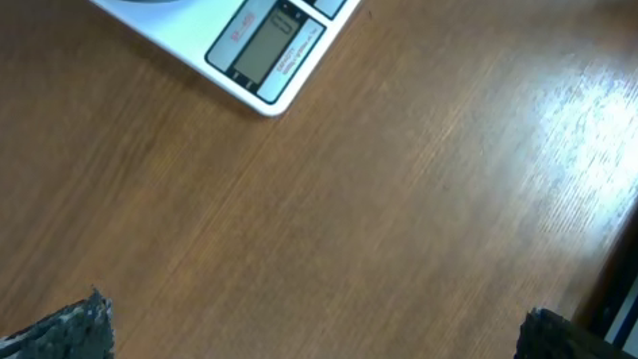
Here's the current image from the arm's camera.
[INFO] the point at (380, 134) / the point at (384, 332) distance (cm): 13.7
[INFO] distance the point at (107, 261) to the point at (426, 305) (cm): 21.7
[INFO] distance camera to the point at (426, 305) (cm): 30.2
[INFO] camera depth of the point at (222, 109) (cm): 30.8
[INFO] camera depth of the point at (107, 261) (cm): 29.3
[INFO] the point at (380, 134) distance to camera (cm): 31.2
